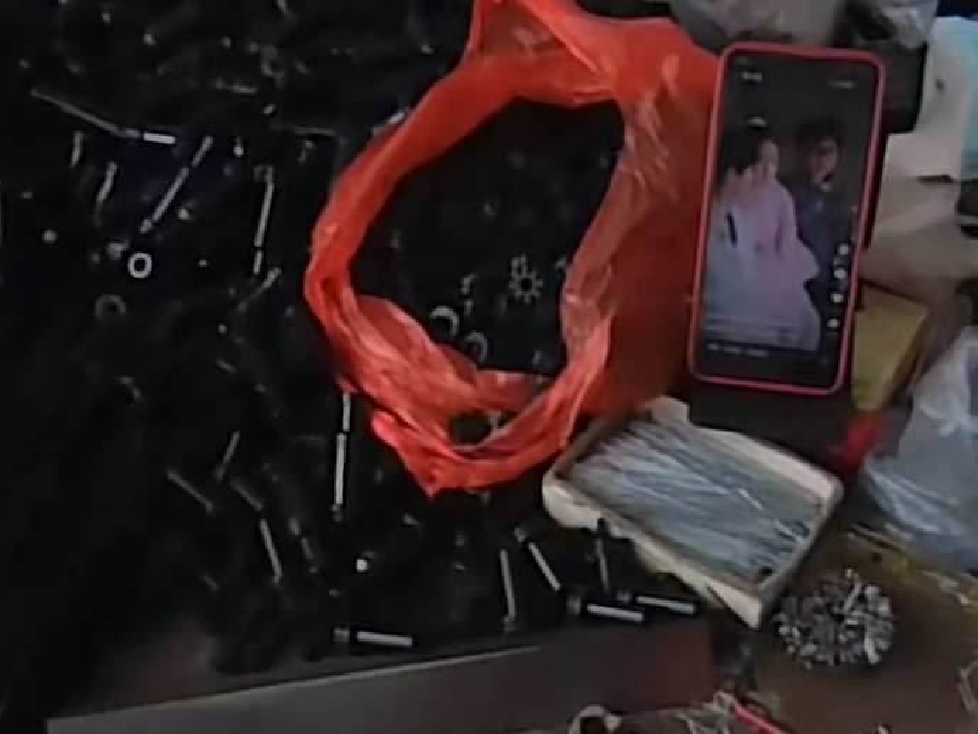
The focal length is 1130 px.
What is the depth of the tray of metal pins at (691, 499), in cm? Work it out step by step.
Edge pixels: (577, 436), (805, 559)
Physical span across the line of sight ≈ 12.8 cm
Apparent span = √((805 - 577)² + (559 - 436)²) = 259 px
Depth = focal length × physical span / apparent span = 1130 × 12.8 / 259 = 55.8 cm
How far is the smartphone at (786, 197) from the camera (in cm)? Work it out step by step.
Edge pixels: (804, 47), (770, 391)
Physical span across the line of sight ≈ 16.6 cm
Apparent span = √((804 - 770)² + (391 - 47)²) = 346 px
Depth = focal length × physical span / apparent span = 1130 × 16.6 / 346 = 54.2 cm
